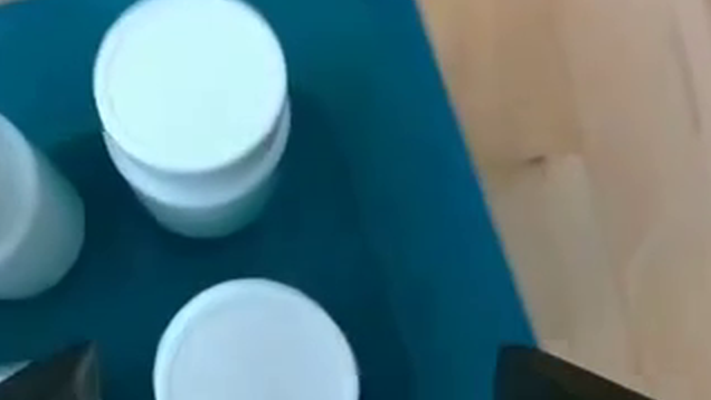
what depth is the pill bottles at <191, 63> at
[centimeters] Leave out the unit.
13.3
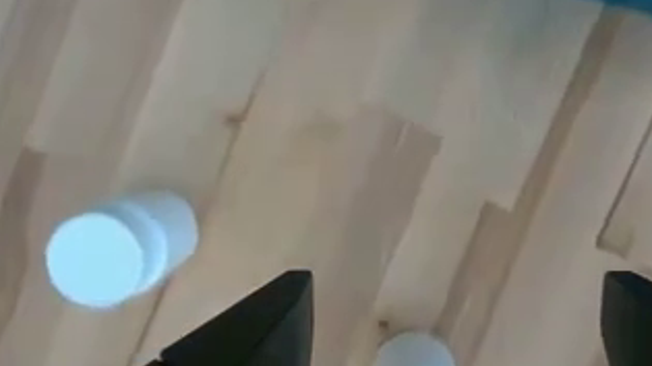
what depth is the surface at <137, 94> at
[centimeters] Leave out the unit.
32.2
